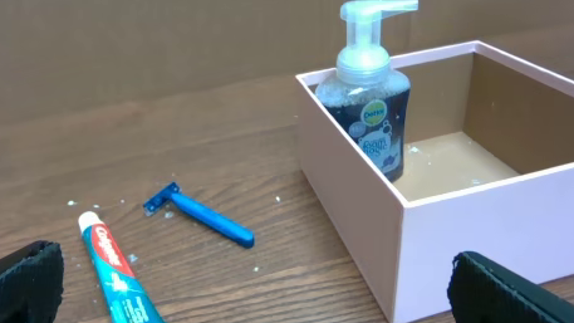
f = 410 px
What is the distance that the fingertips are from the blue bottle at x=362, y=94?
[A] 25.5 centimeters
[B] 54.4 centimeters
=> [A] 25.5 centimeters
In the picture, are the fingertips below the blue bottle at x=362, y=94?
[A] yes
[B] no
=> [A] yes
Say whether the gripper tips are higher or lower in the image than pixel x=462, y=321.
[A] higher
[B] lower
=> [A] higher
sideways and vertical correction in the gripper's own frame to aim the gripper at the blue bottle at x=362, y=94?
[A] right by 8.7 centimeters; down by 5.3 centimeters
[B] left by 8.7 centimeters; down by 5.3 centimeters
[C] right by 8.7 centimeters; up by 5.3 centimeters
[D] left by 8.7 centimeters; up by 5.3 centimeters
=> [A] right by 8.7 centimeters; down by 5.3 centimeters
